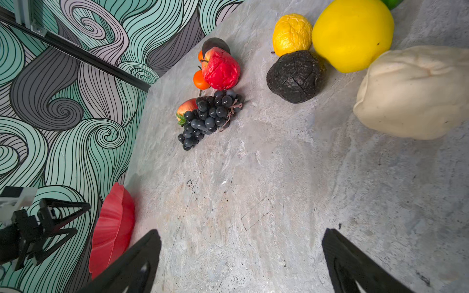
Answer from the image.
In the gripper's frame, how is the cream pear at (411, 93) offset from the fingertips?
11.3 cm to the right, 6.7 cm up, 4.8 cm forward
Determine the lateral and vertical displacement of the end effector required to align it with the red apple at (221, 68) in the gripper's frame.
3.2 cm to the left, 6.8 cm up
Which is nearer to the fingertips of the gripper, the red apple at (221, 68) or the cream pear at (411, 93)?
The cream pear
